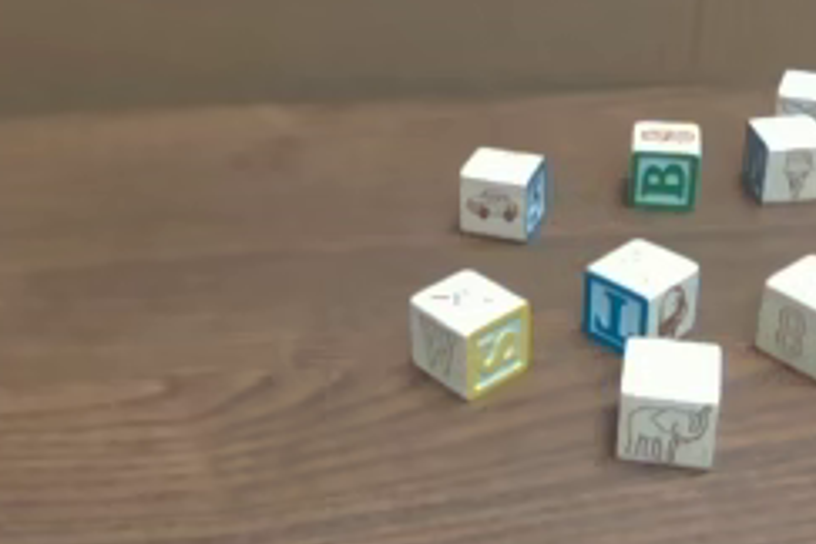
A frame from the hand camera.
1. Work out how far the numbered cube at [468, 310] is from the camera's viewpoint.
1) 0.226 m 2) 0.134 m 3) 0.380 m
3
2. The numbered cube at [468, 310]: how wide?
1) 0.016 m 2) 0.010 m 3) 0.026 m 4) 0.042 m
4
